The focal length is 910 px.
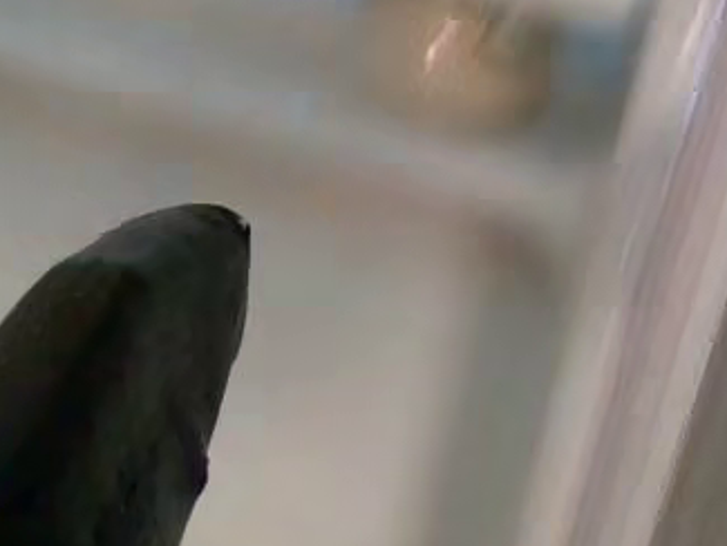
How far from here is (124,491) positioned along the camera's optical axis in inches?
2.89

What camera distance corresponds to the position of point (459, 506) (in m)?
0.26

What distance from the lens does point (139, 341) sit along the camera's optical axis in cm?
7.5

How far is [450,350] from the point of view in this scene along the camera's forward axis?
9.49 inches

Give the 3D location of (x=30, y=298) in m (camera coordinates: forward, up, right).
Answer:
(0.077, -0.002, -0.027)

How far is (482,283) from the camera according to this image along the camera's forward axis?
0.740ft

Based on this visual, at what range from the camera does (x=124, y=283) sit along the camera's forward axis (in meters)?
0.08

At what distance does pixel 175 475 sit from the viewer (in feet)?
0.27

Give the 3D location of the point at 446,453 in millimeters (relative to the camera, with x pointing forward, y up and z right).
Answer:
(257, -50, 23)

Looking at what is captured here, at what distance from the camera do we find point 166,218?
0.309 ft

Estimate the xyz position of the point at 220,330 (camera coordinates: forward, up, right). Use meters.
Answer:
(0.093, -0.005, -0.014)

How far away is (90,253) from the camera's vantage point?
8.3cm

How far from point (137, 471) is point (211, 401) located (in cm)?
1.8
